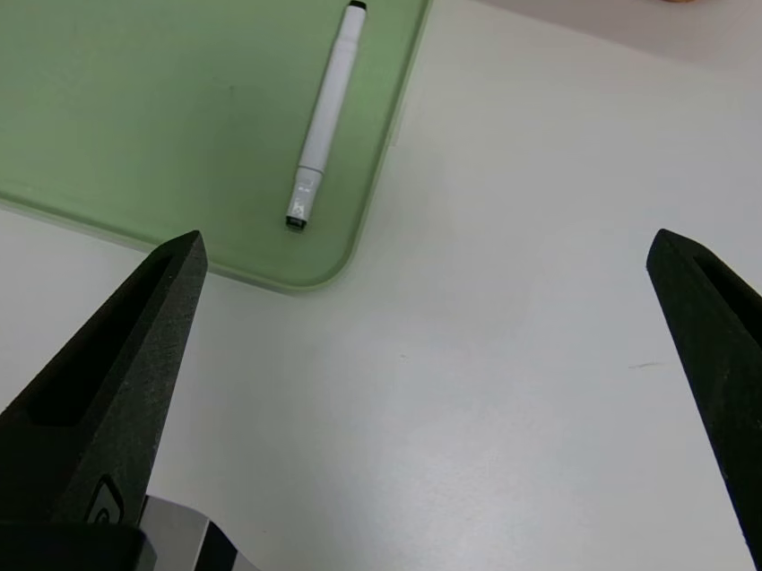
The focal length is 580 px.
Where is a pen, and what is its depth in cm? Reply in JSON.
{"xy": [336, 79], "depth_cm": 36.7}
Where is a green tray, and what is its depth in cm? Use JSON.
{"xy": [85, 81], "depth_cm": 37.7}
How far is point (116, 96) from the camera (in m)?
0.38
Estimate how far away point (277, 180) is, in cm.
37.4
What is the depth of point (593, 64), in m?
0.39
